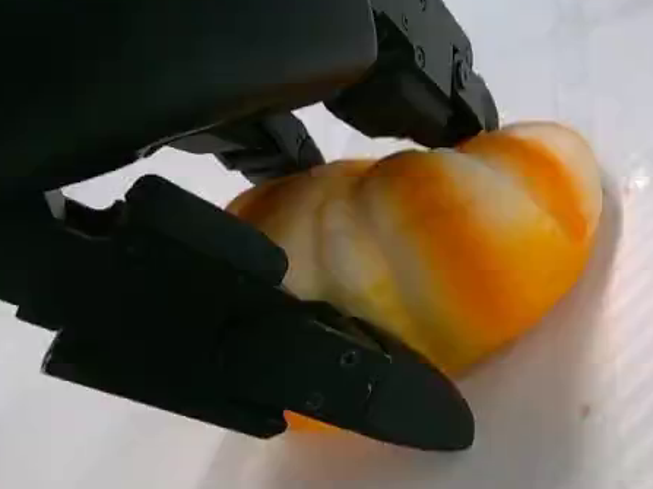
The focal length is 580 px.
[request] need distance the bread seen at (459,240) to the spot at pixel (405,294)
Use centimetres. Tell me briefly.
[reply] About 1.5cm, straight-line.
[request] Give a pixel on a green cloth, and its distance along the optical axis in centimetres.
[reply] No green cloth in view, so I can't say.
[request] Nearer to camera: the spot at pixel (41,298), or the spot at pixel (100,467)? Answer in a sentence.
[reply] That's the spot at pixel (41,298).
[request] Tell me the distance from the camera to the spot at pixel (587,448). Use centimetres. Answer in a sentence.
[reply] The camera is 10.4cm from the spot at pixel (587,448).
